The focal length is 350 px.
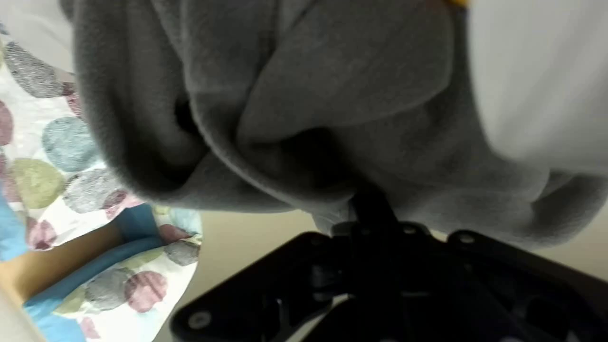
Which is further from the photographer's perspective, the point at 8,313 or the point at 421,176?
the point at 8,313

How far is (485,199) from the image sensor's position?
0.525 feet

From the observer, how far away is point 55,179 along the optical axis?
782mm

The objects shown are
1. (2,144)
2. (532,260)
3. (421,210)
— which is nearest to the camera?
(532,260)

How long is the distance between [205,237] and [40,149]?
1.849ft

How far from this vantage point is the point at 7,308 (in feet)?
3.222

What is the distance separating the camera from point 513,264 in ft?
0.348

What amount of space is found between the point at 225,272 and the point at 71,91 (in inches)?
23.12

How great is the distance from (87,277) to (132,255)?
133 mm

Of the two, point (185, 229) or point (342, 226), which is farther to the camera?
point (185, 229)

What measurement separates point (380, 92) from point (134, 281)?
3.686 feet

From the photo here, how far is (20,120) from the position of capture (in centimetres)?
73.9

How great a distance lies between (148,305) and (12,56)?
73.5cm

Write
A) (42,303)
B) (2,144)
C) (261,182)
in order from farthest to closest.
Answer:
1. (42,303)
2. (2,144)
3. (261,182)

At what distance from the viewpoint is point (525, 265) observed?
105mm

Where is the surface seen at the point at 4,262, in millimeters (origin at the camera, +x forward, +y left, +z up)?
(928, 802, -237)

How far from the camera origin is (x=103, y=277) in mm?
1033

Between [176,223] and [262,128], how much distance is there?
43.97 inches

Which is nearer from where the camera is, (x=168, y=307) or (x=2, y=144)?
(x=2, y=144)

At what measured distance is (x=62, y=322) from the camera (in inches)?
39.18

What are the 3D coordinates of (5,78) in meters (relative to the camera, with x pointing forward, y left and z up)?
(0.710, 0.613, 0.194)

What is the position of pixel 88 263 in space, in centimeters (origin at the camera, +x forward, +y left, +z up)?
(109.0, 68.3, -28.3)

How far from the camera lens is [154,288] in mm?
1059
